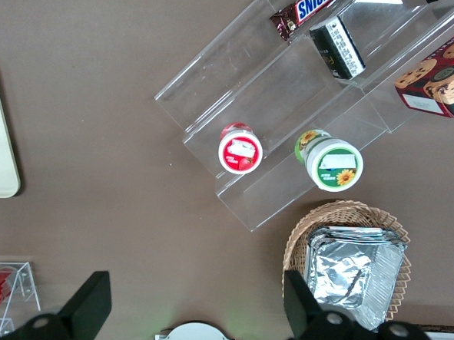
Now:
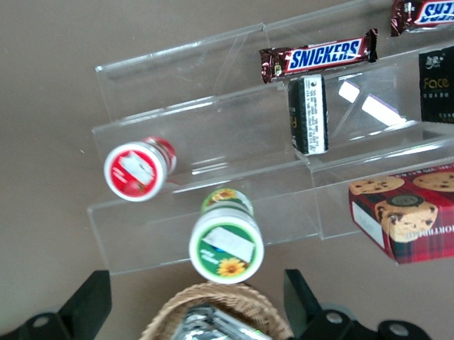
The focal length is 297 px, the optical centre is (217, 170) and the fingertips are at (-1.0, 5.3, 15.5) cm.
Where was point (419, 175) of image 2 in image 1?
[446, 48]
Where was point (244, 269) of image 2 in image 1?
[354, 173]
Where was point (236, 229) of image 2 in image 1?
[338, 150]
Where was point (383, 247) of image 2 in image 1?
[442, 113]
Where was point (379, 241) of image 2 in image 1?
[437, 110]
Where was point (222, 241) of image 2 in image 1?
[332, 163]
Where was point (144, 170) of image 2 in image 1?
[247, 148]
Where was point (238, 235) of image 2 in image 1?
[340, 153]
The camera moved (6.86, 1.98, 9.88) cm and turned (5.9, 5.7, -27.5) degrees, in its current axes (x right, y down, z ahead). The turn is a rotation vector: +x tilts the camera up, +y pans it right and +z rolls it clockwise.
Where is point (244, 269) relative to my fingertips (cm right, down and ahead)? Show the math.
Match in image 1: (354, 173)
Lens distortion: small
With the camera's turn undone = (354, 173) rotated by (-5.9, -5.7, 27.5) degrees = (299, 257)
Disparity in x = 299 − 244 = 55 px
Pixels from centre = 299 − 217 = 82 px
Depth = (focal length × move right − pixels from centre × move ahead) ÷ disparity = (297 × 6.86 − 82 × 9.88) ÷ 55 = (2037.42 − 810.16) ÷ 55 = 1227.26 ÷ 55 = 22.3 cm
Right of the camera = (x − centre x) × depth ÷ focal length = (244 − 217) × 22.3 ÷ 297 = 2.0 cm
Down from the camera = (y − centre y) × depth ÷ focal length = (269 − 170) × 22.3 ÷ 297 = 7.4 cm
From the fingertips = (right, down, depth) − fingertips = (2.0, 7.4, 22.3) − (-1.0, 5.3, 15.5) = (3.0, 2.1, 6.8) cm
Would closing now pinch that exact spot? no
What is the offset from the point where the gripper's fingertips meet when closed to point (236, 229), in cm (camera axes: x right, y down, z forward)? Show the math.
Match in image 1: (338, 150)
Lens distortion: small
With the camera's turn undone = (338, 150) rotated by (-5.9, -5.7, 27.5) degrees = (295, 229)
Disparity in x = 295 − 236 = 59 px
Pixels from centre = 295 − 217 = 78 px
Depth = (focal length × move right − pixels from centre × move ahead) ÷ disparity = (297 × 6.86 − 78 × 9.88) ÷ 59 = (2037.42 − 770.64) ÷ 59 = 1266.78 ÷ 59 = 21.5 cm
Right of the camera = (x − centre x) × depth ÷ focal length = (236 − 217) × 21.5 ÷ 297 = 1.4 cm
Down from the camera = (y − centre y) × depth ÷ focal length = (229 − 170) × 21.5 ÷ 297 = 4.3 cm
From the fingertips = (right, down, depth) − fingertips = (1.4, 4.3, 21.5) − (-1.0, 5.3, 15.5) = (2.4, -1.0, 6.0) cm
Would closing now pinch that exact spot? no
